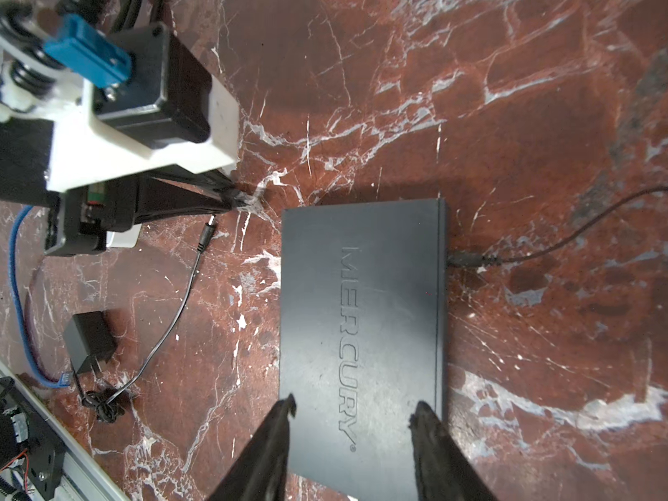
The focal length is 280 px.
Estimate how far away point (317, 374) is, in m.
0.173
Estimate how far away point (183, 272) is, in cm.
26.4
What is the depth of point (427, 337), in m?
0.146
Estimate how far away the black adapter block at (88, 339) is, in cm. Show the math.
Real size ≈ 5.2 cm
Edges: (80, 313), (96, 363)
Size in pixels = √((96 - 80)² + (363 - 313)²) = 52 px
Distance from the camera = focal length × real size / size in pixels = 280 × 5.2 / 52 = 28.0 cm
